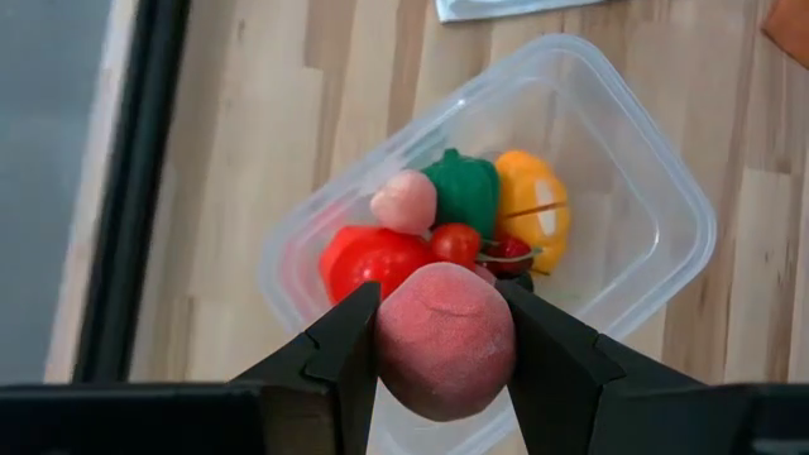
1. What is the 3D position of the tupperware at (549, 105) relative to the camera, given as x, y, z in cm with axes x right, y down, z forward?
(9.0, -8.0, 25.9)
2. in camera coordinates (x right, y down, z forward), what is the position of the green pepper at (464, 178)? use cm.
(2.9, -2.7, 20.9)
